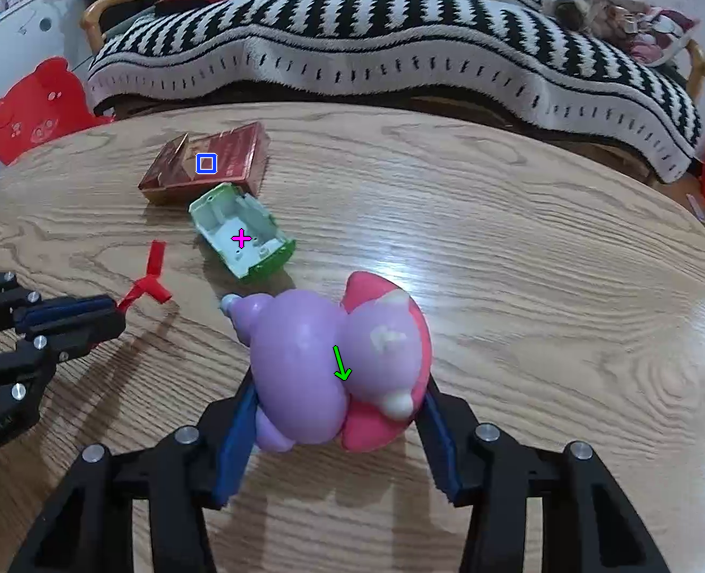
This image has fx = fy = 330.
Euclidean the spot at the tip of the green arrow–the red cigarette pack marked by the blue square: 17.9 cm.
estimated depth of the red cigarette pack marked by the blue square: 19.7 cm.
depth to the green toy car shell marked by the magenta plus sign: 16.6 cm.
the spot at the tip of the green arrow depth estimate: 9.4 cm.
